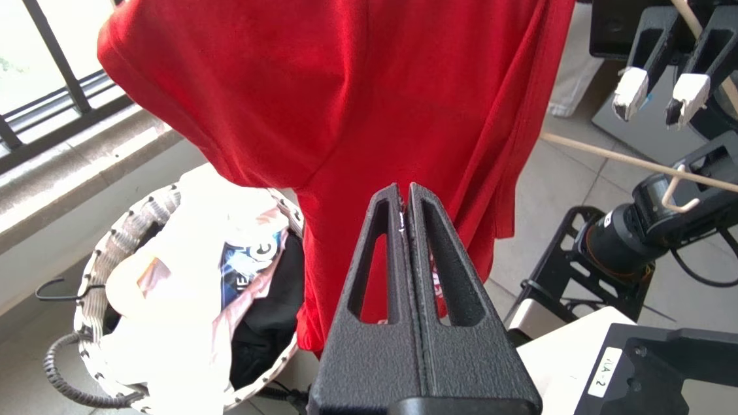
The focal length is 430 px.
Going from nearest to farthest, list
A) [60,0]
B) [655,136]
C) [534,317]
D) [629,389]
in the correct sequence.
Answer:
[629,389]
[534,317]
[60,0]
[655,136]

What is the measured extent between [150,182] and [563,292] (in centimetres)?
85.0

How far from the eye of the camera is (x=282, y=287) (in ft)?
2.262

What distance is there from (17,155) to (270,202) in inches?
18.08

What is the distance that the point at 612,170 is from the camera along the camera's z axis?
58.04 inches

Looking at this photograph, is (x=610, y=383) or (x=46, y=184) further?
(x=46, y=184)

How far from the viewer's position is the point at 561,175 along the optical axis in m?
1.409

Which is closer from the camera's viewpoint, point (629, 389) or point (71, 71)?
point (629, 389)

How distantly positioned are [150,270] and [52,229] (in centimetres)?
29.0

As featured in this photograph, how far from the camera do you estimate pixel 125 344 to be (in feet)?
2.007

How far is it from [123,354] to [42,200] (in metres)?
0.355

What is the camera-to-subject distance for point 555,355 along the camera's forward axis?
1.168 ft

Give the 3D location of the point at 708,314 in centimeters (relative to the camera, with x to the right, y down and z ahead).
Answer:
(99.7, 31.3, 124.0)

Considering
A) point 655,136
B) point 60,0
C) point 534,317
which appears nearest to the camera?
point 534,317

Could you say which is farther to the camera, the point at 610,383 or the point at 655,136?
the point at 655,136

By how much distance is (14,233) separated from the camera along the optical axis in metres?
0.722

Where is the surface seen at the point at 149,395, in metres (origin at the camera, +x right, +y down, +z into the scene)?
(-0.310, 0.265, 0.591)

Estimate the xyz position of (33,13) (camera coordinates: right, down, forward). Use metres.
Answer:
(-0.510, -0.296, 0.647)

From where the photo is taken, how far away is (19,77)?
28.89 inches

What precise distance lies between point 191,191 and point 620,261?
2.200 feet

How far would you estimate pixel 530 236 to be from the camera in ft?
4.076

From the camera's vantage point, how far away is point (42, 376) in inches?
33.27

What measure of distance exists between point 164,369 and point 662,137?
160.9 cm
